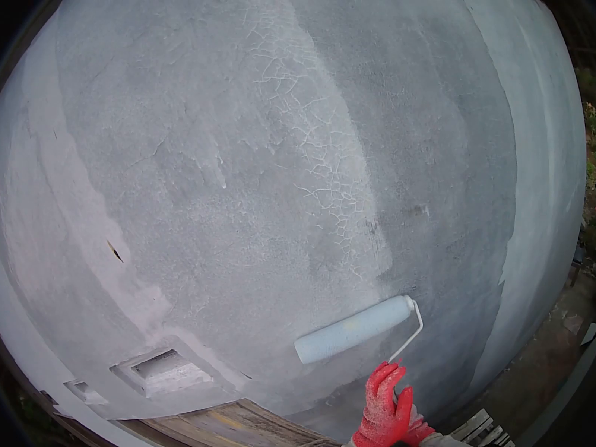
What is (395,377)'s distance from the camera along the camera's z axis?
0.832 ft

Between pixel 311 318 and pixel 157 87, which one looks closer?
pixel 157 87

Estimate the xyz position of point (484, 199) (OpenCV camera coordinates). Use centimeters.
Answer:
(43.3, -6.2, 40.1)

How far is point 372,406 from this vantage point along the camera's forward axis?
0.247 metres

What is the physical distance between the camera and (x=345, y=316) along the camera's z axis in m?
0.408

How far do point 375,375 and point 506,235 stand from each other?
581 mm

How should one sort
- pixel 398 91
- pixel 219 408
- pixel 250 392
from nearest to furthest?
pixel 398 91 → pixel 250 392 → pixel 219 408

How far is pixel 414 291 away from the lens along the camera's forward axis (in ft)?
1.417

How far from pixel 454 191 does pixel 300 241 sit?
0.318 m

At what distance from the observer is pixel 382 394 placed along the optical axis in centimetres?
24.4

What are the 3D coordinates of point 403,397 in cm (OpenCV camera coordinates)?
(14.9, 25.4, 23.4)

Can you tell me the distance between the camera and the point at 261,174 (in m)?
0.303

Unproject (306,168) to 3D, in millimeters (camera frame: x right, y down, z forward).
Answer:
(11, -77, 313)

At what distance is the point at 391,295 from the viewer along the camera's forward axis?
1.377 feet

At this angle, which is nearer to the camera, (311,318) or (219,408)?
(311,318)

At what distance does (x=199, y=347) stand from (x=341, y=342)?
0.271m

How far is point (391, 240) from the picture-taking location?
37.7cm

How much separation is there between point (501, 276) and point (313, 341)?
69.5cm

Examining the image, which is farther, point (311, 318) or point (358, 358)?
point (358, 358)

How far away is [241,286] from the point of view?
1.141ft

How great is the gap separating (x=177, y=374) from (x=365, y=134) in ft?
2.167

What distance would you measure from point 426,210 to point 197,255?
1.292 ft

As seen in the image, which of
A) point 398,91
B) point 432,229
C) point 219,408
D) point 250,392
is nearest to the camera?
point 398,91
